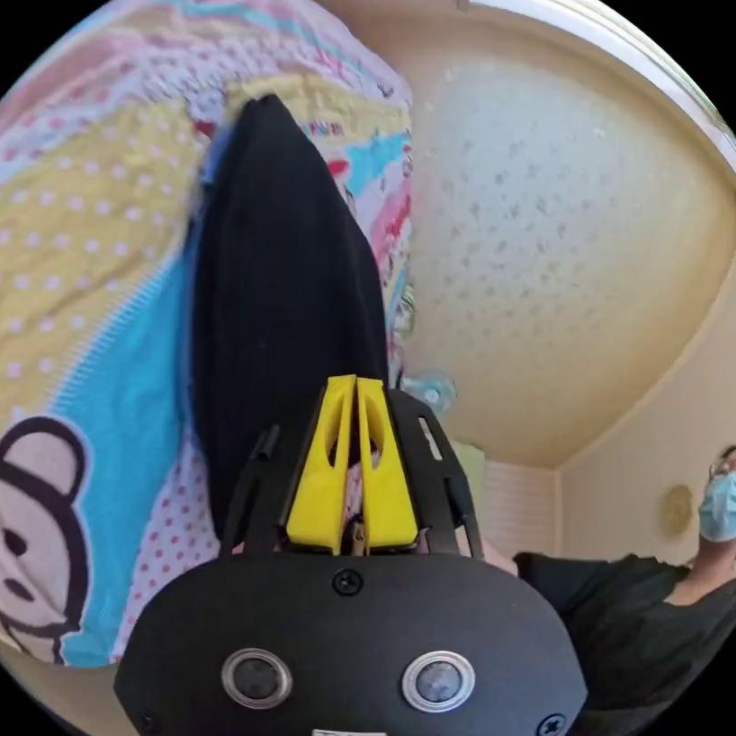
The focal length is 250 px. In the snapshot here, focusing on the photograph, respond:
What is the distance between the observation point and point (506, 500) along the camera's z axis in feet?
9.67

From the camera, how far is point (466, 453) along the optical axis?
9.855ft

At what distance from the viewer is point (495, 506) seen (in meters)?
2.90

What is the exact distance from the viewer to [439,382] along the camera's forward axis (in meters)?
2.25

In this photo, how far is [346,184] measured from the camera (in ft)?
1.39

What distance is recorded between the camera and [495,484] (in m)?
3.10
